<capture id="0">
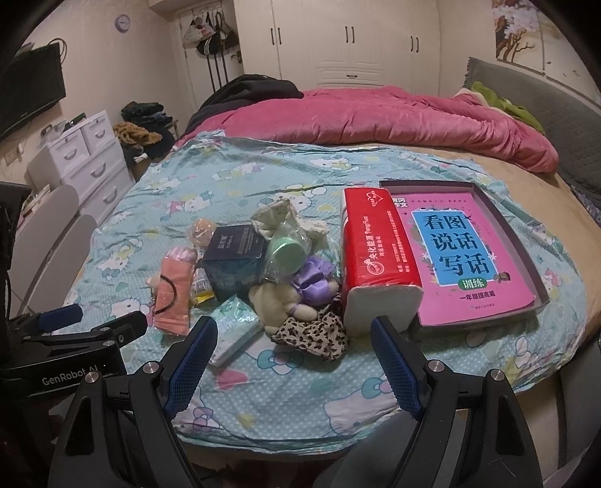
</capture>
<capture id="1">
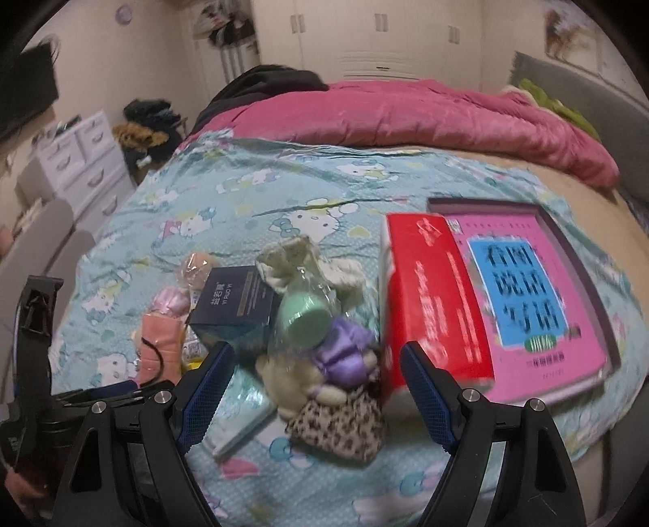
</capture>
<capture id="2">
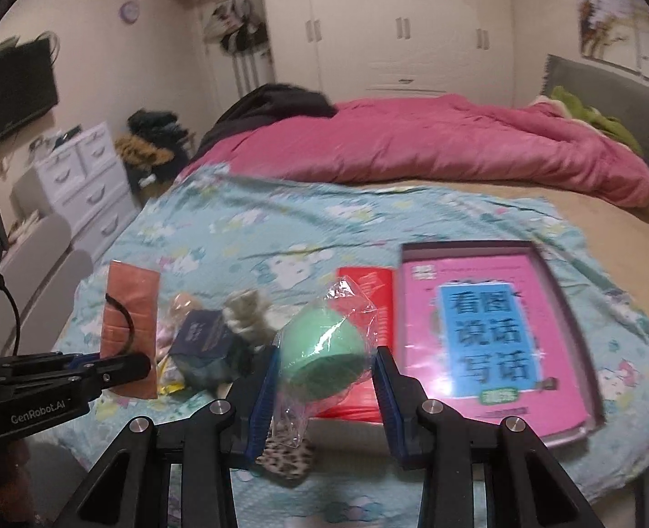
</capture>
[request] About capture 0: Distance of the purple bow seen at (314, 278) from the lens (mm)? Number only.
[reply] 251
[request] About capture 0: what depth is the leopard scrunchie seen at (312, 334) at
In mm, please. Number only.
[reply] 223
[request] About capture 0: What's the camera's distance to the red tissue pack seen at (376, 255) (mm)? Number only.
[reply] 215
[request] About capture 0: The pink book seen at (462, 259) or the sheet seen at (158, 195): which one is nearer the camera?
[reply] pink book
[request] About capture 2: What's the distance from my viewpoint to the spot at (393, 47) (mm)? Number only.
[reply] 1932
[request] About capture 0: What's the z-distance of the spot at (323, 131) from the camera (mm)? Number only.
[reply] 591
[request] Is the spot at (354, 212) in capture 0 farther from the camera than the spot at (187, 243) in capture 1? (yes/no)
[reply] No.
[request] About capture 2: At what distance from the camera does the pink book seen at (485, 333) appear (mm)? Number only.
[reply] 290
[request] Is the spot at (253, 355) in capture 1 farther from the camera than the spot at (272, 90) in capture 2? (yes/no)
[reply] No.
